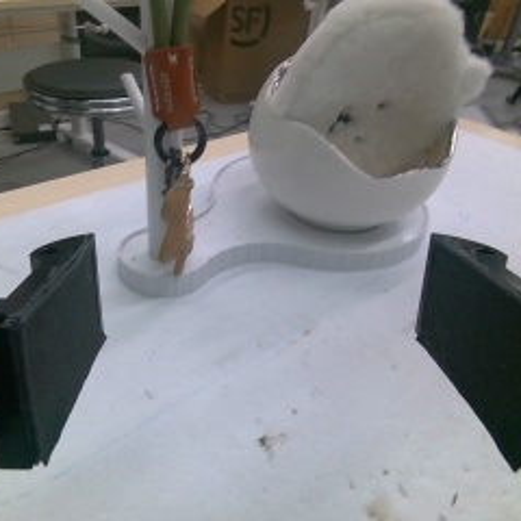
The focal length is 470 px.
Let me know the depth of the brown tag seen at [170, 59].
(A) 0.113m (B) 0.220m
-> (B)
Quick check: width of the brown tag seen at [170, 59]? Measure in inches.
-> 0.8in.
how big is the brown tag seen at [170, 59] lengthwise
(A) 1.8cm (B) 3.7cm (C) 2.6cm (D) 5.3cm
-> (B)
